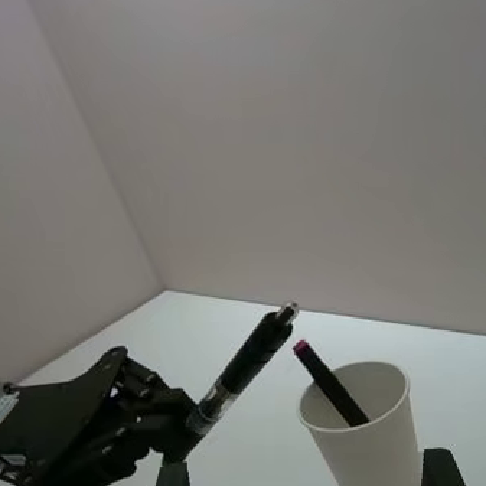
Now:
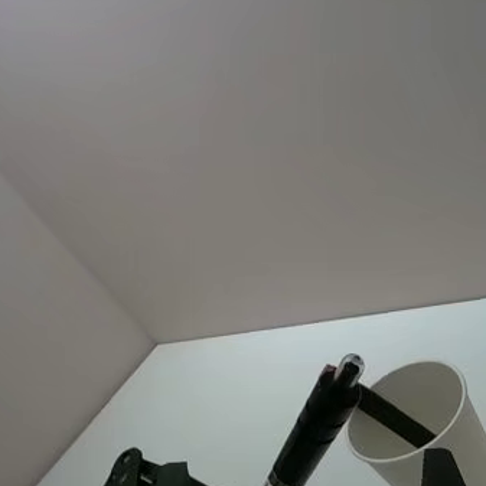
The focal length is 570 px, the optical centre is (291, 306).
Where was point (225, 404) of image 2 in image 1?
[209, 358]
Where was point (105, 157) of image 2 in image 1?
[170, 107]
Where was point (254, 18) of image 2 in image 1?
[334, 26]
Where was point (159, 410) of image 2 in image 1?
[149, 347]
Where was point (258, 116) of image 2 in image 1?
[314, 112]
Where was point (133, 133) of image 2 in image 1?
[201, 93]
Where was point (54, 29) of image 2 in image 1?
out of view
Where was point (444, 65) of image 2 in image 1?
[483, 117]
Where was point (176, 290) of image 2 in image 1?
[197, 245]
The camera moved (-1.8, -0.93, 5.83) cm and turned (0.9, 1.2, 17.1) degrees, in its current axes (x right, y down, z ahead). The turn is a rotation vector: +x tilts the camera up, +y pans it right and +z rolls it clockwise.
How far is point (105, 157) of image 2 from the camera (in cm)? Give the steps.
Match in image 1: (170, 107)
Lens distortion: small
With the camera's turn undone = (170, 107) rotated by (-0.9, -1.2, -17.1) degrees = (106, 162)
Parallax in y = 162 − 157 = 5 px, too small to triangulate
Depth by eye ≈ 75.3 cm
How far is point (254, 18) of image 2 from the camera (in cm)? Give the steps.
Match in image 1: (334, 26)
Lens distortion: small
With the camera's turn undone = (334, 26) rotated by (-0.9, -1.2, -17.1) degrees = (240, 38)
Parallax in y = 38 − 18 = 20 px
Pixels from centre = 38 − 306 = -268 px
Depth = (focal length × move down − pixels from centre × move ahead) / parallax = (570 × (-0.93) − (-268) × 5.83) / 20 = (-530.1 − (-1562.44)) / 20 = 1032.34 / 20 = 51.6 cm
